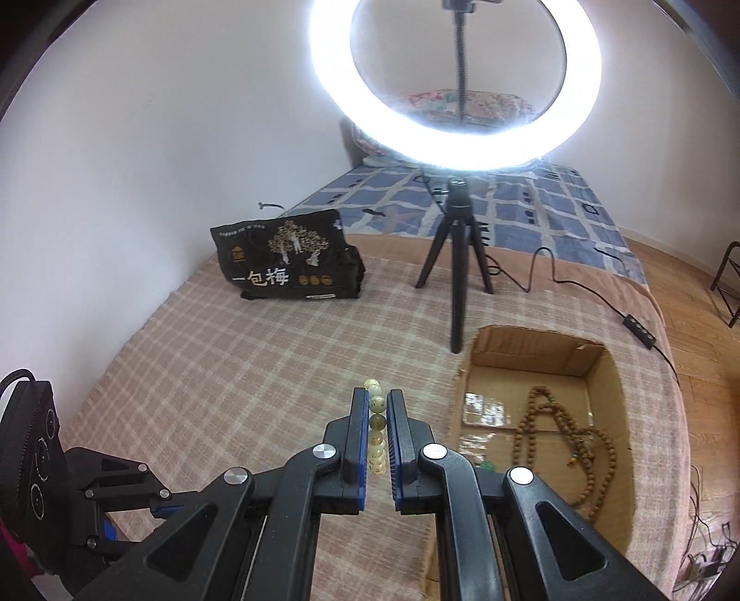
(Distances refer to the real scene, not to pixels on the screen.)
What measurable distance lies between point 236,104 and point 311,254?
0.56 metres

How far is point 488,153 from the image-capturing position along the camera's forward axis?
0.717ft

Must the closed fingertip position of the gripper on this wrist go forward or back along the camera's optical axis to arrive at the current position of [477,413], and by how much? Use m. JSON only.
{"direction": "forward", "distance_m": 0.144}

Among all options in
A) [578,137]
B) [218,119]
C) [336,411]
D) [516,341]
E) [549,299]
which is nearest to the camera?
[516,341]

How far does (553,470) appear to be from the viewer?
0.694 feet

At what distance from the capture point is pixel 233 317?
450mm

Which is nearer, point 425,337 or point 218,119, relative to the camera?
point 425,337

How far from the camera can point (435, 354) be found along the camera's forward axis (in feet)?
1.15

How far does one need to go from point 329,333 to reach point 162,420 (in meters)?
0.29

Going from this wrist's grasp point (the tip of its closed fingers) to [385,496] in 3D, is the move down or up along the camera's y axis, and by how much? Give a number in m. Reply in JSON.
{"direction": "down", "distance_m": 0.129}

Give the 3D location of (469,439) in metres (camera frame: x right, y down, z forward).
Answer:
(0.098, 0.119, 0.257)

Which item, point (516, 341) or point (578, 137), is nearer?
point (516, 341)

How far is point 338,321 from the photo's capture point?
410mm

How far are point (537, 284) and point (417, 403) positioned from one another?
29.2 centimetres

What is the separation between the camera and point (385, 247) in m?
0.54

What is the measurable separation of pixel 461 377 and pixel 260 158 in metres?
0.78

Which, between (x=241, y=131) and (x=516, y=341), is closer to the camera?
(x=516, y=341)

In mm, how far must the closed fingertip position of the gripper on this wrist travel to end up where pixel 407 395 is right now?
193

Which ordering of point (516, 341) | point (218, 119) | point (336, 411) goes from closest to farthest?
point (516, 341) → point (336, 411) → point (218, 119)

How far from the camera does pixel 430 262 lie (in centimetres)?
39.5

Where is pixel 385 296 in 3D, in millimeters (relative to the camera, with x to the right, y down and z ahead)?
(21, -38, 438)

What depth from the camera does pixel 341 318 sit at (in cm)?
41.5

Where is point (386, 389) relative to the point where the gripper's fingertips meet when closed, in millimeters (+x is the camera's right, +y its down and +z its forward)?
(16, 42, 191)

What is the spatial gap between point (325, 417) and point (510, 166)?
12.95 inches

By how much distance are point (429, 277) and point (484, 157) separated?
250 mm

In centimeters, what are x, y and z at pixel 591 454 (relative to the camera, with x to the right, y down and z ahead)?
(22.9, 13.9, 20.7)

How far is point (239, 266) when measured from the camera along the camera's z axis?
436 millimetres
